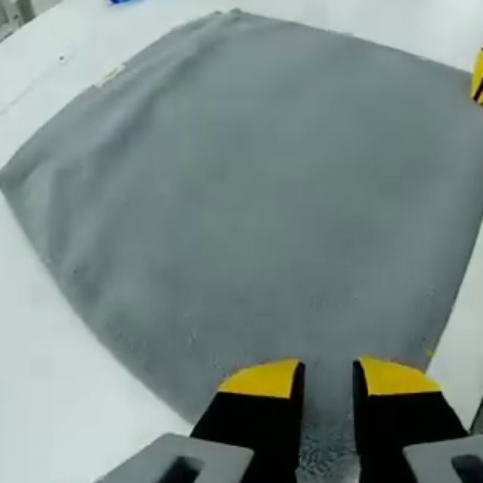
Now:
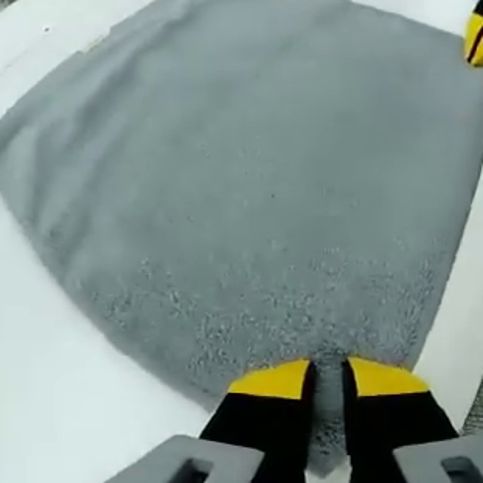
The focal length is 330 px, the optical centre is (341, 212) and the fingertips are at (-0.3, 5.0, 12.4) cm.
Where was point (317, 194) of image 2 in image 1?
[325, 236]
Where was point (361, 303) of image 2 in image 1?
[367, 335]
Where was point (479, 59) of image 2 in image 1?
out of view
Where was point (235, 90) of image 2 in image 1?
[246, 130]
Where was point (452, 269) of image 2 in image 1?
[455, 301]
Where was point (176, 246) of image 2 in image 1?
[191, 284]
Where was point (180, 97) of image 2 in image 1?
[195, 139]
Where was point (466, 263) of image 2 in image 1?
[469, 294]
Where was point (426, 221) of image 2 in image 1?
[430, 258]
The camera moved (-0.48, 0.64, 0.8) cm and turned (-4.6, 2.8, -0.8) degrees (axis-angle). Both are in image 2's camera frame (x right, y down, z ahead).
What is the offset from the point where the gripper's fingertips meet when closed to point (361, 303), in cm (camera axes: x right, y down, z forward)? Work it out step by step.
Match in image 1: (367, 335)
Lens distortion: too large to triangulate
Depth: about 13.9 cm
Right of the camera: about 0.8 cm
Down from the camera: about 4.0 cm
From the fingertips = (right, down, depth) - fingertips = (0.8, 4.0, 13.9) - (-0.3, 5.0, 12.4) = (1.1, -1.0, 1.5) cm
Would the fingertips close on that exact spot? maybe
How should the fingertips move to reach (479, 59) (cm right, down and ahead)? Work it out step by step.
Match in image 1: out of view, so can't triangulate
Depth: about 25.1 cm
Right of the camera: about 12.2 cm
Down from the camera: about -13.5 cm
From the fingertips = (right, down, depth) - fingertips = (12.2, -13.5, 25.1) - (-0.3, 5.0, 12.4) = (12.5, -18.5, 12.7) cm
Would the fingertips close on that exact spot? no
